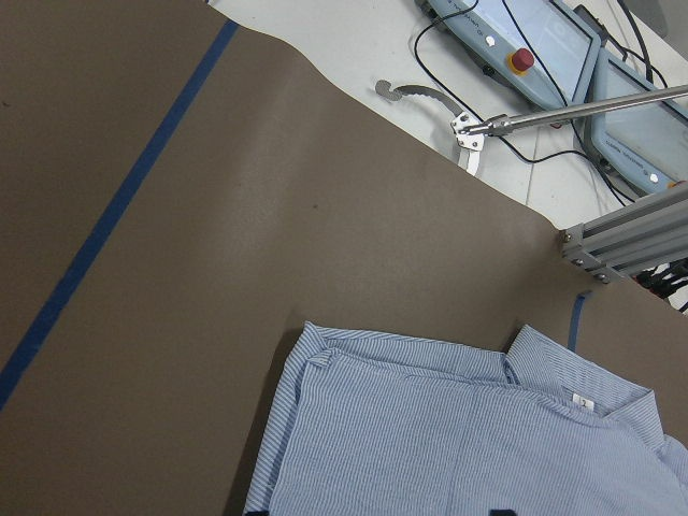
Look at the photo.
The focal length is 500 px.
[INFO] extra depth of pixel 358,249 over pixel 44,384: 12.0 cm
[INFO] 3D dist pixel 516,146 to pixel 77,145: 55.8 cm
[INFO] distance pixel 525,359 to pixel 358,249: 17.5 cm
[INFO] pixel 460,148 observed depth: 61.9 cm
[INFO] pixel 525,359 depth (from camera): 42.8 cm
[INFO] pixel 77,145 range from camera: 32.0 cm
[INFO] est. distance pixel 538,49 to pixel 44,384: 73.6 cm
